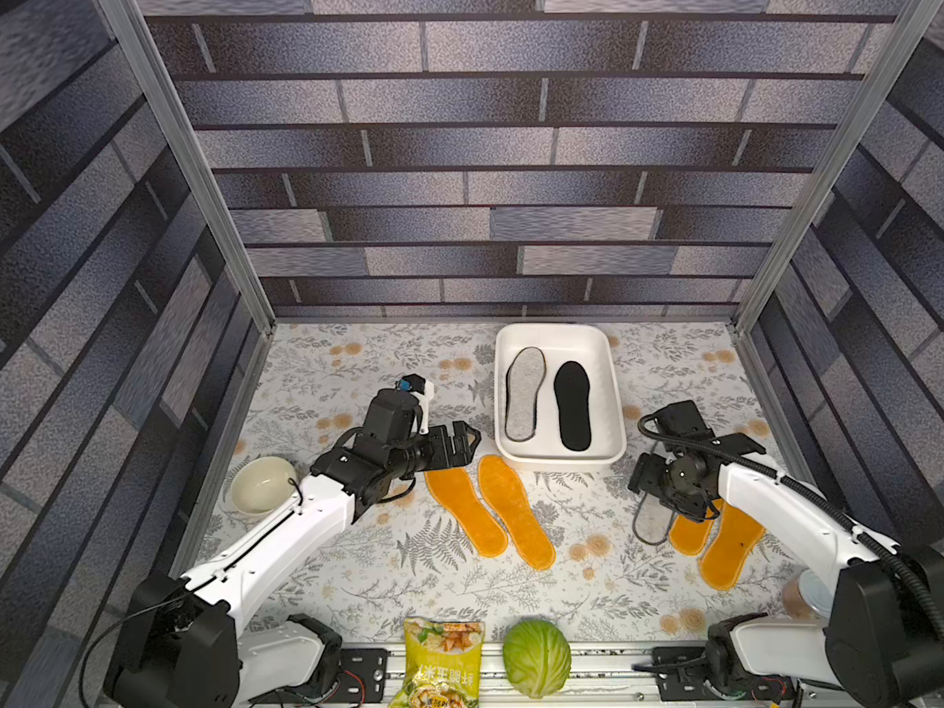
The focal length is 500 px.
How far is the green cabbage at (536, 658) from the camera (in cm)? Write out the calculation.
True size ≈ 10.0 cm
Opposite edges: (500, 658), (571, 658)
Apparent size = 571 − 500 = 71 px
Depth = focal length × true size / apparent size = 500 × 10.0 / 71 = 70.4 cm
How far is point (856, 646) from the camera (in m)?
0.434
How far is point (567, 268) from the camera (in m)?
1.164
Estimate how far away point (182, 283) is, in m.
0.933
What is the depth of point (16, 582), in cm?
59.9
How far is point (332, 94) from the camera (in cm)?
86.7
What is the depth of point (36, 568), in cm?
62.4
